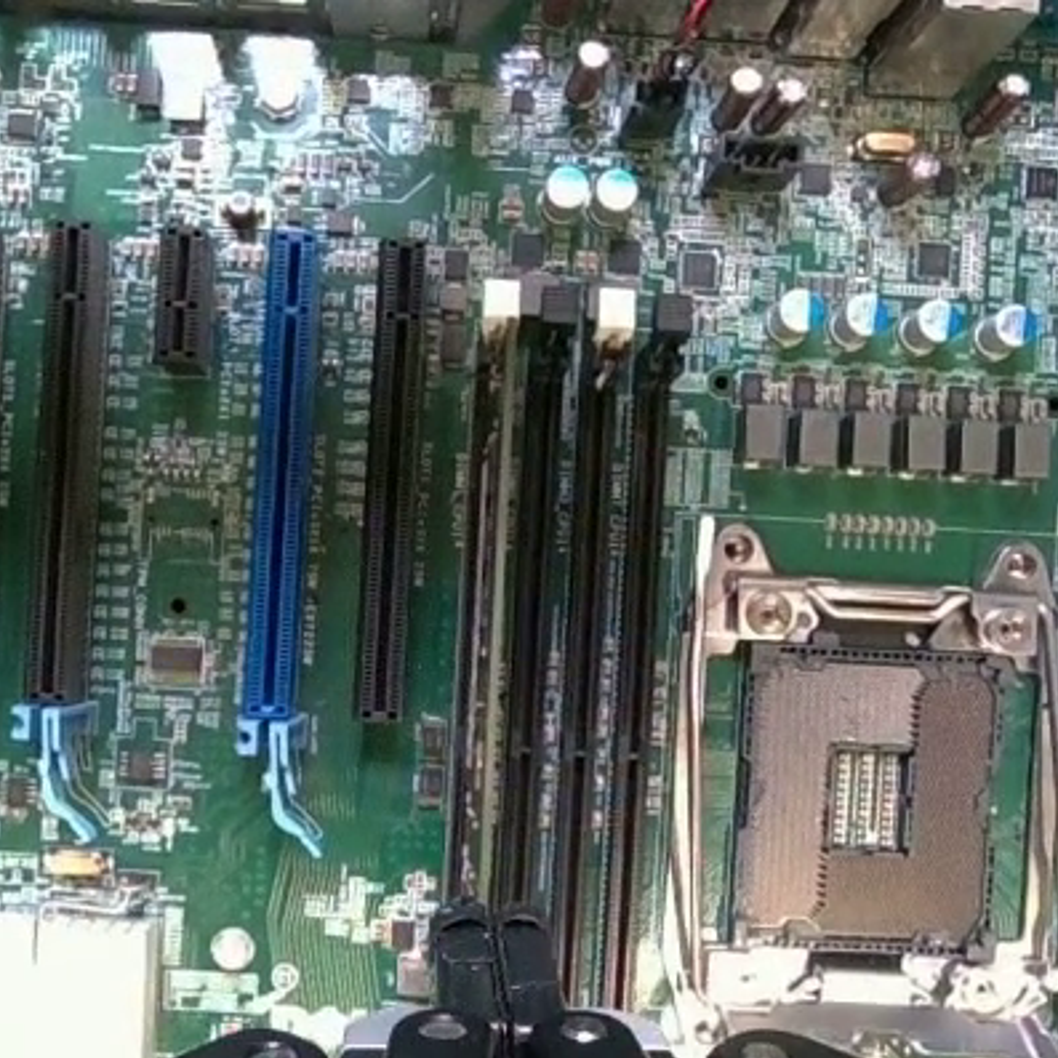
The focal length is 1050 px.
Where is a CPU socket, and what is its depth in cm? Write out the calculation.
Pixel: (875, 774)
Opposite edges: (878, 1001), (886, 585)
Size in pixels = √((886 − 878)² + (1001 − 585)²) = 416 px
True size ≈ 8.0 cm
Depth = focal length × true size ÷ size in pixels = 1050 × 8.0 ÷ 416 = 20.2 cm
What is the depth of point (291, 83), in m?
0.201
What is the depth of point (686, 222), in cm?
20.3
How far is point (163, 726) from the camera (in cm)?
20.3
